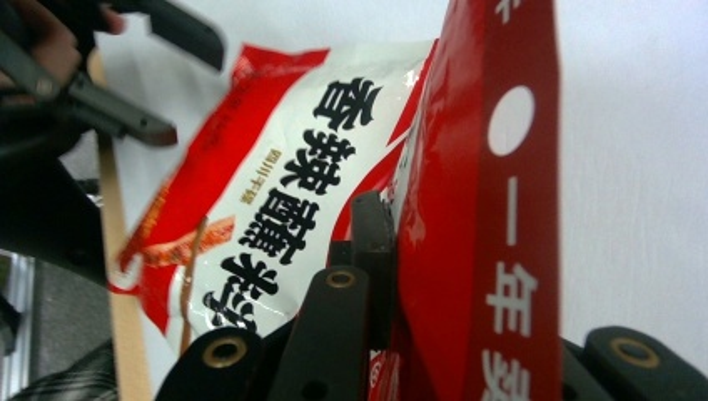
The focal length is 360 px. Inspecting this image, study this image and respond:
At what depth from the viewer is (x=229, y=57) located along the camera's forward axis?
0.236 meters

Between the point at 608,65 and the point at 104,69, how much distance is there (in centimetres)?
32.0

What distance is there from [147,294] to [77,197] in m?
0.199

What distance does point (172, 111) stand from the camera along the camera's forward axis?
23.0 centimetres

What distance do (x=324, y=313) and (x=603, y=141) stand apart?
0.136m

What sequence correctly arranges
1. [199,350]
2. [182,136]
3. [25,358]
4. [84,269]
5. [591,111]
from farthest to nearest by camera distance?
[25,358] > [84,269] > [182,136] > [591,111] > [199,350]

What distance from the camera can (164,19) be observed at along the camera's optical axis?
0.562 feet

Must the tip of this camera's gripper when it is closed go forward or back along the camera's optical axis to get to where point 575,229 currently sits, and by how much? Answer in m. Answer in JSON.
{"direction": "forward", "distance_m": 0.020}

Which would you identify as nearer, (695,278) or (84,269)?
(695,278)

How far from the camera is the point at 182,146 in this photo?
0.214 metres

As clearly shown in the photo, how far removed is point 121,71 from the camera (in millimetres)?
263

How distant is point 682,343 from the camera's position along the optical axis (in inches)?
4.34

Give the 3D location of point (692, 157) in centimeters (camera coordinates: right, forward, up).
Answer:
(12.3, 13.1, 1.5)

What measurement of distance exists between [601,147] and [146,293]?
0.680ft

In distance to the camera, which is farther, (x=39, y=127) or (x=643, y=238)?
(x=39, y=127)

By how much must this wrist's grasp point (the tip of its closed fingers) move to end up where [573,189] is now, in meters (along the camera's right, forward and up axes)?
(0.076, 0.026, 0.011)

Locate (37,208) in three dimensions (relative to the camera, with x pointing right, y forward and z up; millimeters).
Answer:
(-247, 281, -6)

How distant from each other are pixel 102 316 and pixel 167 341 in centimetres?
96.2

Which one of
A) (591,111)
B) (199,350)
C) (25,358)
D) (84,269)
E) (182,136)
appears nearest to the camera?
(199,350)

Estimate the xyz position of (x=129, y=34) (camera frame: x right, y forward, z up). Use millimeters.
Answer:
(-172, 277, 128)

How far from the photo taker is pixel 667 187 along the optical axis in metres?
0.129

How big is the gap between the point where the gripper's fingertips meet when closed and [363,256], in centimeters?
2.8

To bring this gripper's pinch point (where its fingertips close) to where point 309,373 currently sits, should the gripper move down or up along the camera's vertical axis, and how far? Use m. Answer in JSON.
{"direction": "down", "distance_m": 0.019}

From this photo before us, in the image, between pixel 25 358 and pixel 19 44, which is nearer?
pixel 19 44

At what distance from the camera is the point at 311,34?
0.726ft

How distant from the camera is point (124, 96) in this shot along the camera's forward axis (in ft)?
0.823

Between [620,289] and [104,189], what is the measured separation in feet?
0.851
